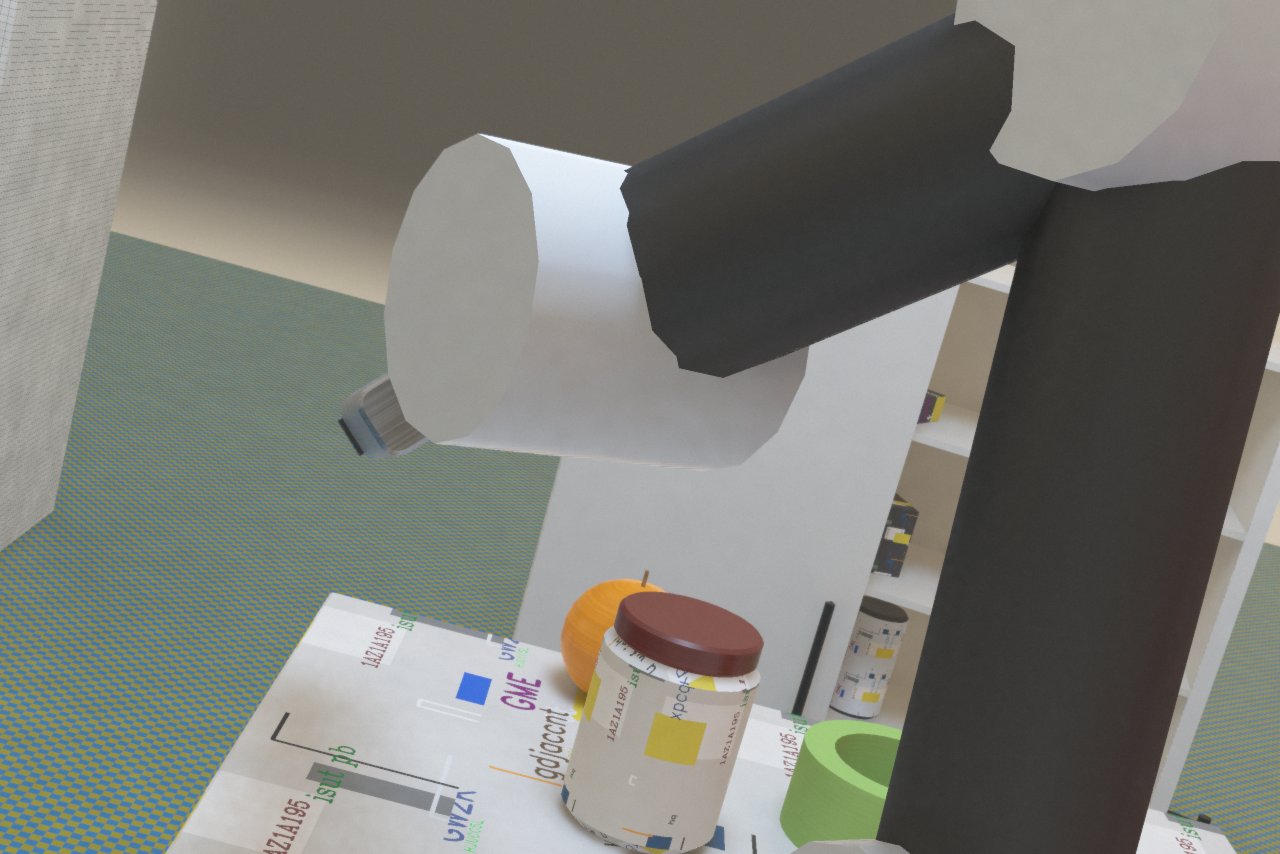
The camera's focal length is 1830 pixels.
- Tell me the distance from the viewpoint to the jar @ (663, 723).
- 0.88m
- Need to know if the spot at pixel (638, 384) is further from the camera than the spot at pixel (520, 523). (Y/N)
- N
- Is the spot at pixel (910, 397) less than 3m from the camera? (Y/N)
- Y
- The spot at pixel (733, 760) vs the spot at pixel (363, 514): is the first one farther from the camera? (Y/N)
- N
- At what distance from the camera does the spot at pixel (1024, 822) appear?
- 0.49m
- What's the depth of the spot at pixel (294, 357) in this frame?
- 4.43m
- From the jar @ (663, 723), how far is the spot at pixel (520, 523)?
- 2.73m
